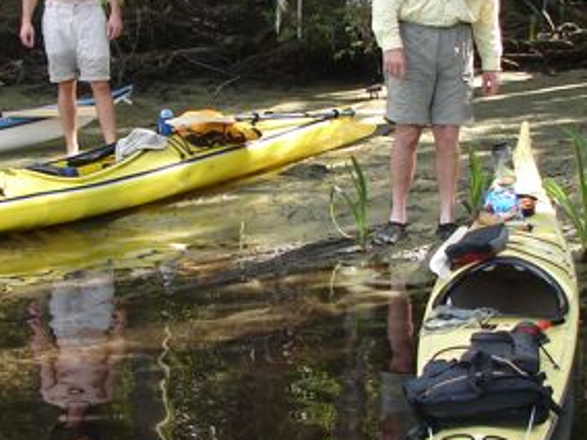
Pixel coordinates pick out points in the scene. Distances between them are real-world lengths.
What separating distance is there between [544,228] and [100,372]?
1990mm

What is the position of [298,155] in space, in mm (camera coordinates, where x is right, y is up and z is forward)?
(35, 456, 8769)

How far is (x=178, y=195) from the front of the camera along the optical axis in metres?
8.02

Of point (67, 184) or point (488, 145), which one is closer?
point (67, 184)

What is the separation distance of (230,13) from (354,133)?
3670 mm

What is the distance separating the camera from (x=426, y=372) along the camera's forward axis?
3851 mm

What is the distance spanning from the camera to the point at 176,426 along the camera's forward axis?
4.45m

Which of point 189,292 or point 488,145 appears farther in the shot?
point 488,145

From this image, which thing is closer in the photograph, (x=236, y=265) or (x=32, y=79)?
(x=236, y=265)

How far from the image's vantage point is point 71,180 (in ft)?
24.1

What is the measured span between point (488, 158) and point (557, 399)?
13.5ft

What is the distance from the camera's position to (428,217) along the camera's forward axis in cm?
705

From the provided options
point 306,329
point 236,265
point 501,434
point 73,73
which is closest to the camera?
point 501,434

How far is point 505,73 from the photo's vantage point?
38.7 ft

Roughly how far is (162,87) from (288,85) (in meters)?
1.25

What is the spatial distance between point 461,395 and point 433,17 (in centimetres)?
280

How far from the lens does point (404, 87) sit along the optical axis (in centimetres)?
615

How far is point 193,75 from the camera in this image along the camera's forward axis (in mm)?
12266

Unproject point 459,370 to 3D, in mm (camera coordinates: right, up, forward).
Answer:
(501, -455, 3760)

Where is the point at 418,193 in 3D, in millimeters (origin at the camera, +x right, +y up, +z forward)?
(757, 164, 7535)

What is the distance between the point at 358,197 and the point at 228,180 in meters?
1.40

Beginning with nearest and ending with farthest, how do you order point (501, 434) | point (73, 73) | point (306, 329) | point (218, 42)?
point (501, 434)
point (306, 329)
point (73, 73)
point (218, 42)

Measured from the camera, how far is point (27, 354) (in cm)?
527
